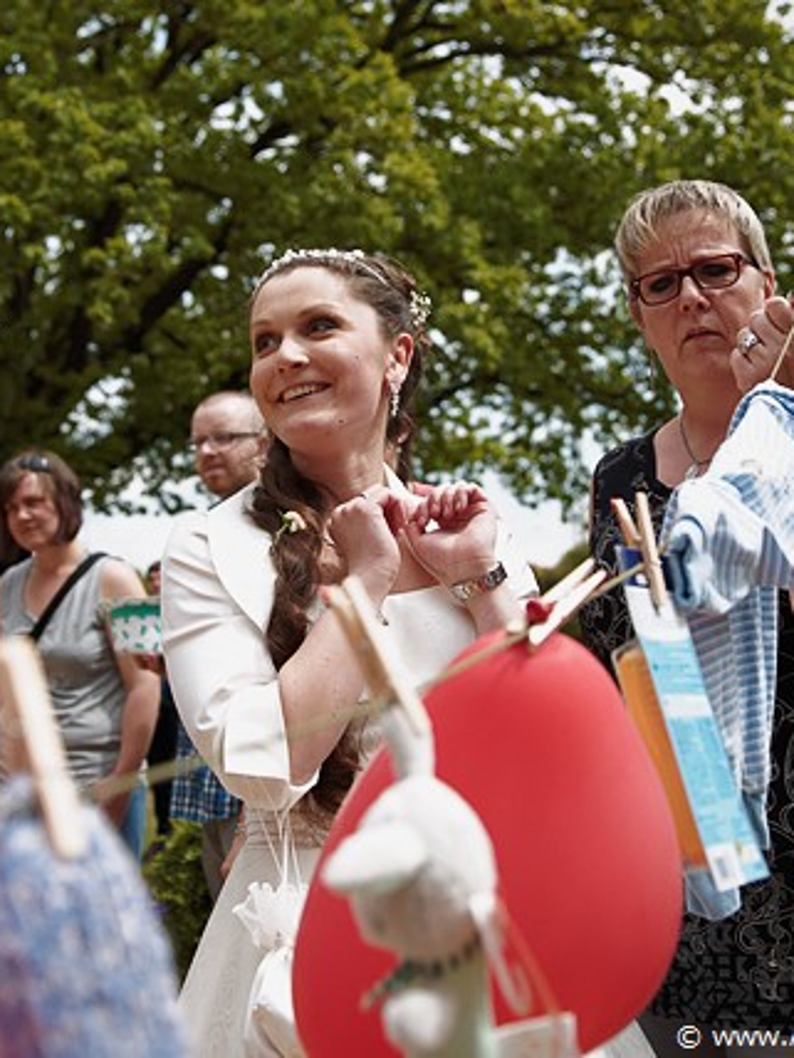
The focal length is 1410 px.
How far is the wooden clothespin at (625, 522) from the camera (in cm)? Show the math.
Endpoints: (615, 497), (634, 548)
True size ≈ 5.6 cm
Size in the image = √((634 - 615)² + (548 - 497)²) = 54 px
Depth = focal length × true size / size in the image = 1410 × 5.6 / 54 = 146.2 cm
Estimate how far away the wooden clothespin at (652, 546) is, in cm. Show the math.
Endpoints: (637, 493), (663, 611)
True size ≈ 12.0 cm
Size in the image = √((663 - 637)² + (611 - 493)²) = 121 px
Depth = focal length × true size / size in the image = 1410 × 12.0 / 121 = 139.8 cm
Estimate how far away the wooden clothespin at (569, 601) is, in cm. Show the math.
Endpoints: (525, 638), (603, 569)
True size ≈ 9.9 cm
Size in the image = √((603 - 525)² + (638 - 569)²) = 104 px
Depth = focal length × true size / size in the image = 1410 × 9.9 / 104 = 134.2 cm
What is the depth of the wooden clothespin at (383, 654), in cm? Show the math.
Endpoints: (346, 577), (427, 731)
True size ≈ 12.9 cm
Size in the image = √((427 - 346)² + (731 - 577)²) = 174 px
Depth = focal length × true size / size in the image = 1410 × 12.9 / 174 = 104.5 cm
